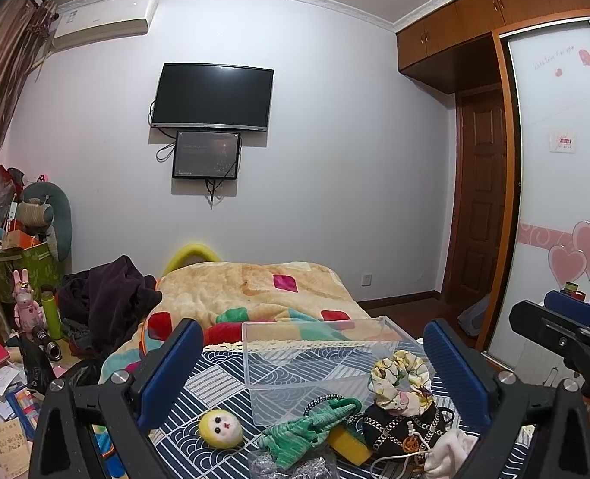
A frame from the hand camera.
Quick one: depth of the spot at (295, 140)?
Answer:
5.4 feet
What's the depth of the spot at (112, 101) in this frame?
Answer:
4.0 feet
How distant is the spot at (260, 26) from the spot at (295, 140)?
Answer:
3.0 feet
